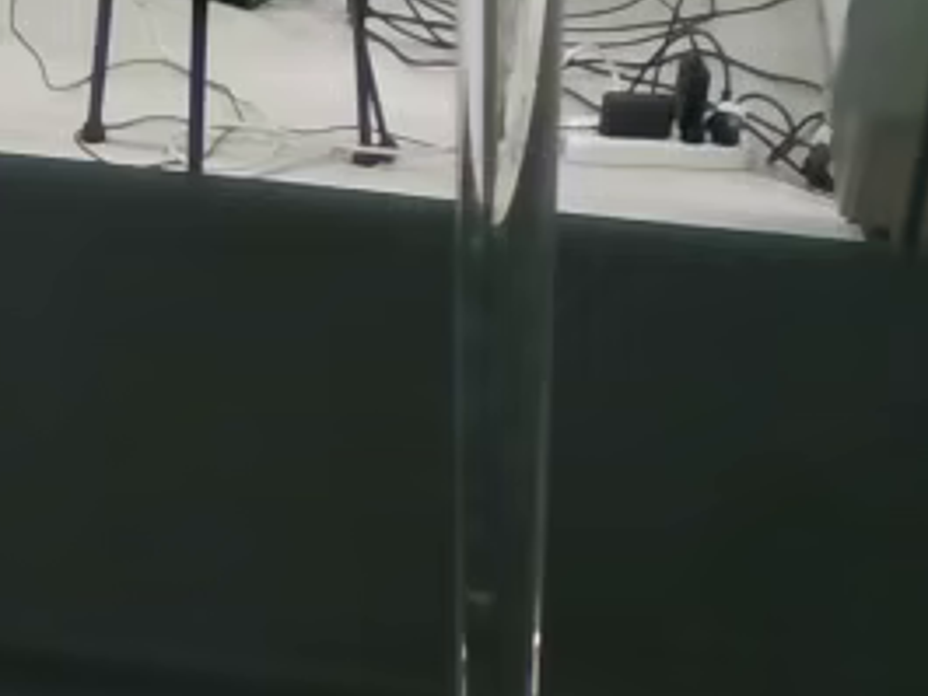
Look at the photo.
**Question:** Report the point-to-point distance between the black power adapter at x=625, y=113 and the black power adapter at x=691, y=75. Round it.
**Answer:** ~10 centimetres

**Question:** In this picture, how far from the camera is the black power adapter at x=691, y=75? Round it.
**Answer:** The depth is 275 centimetres.

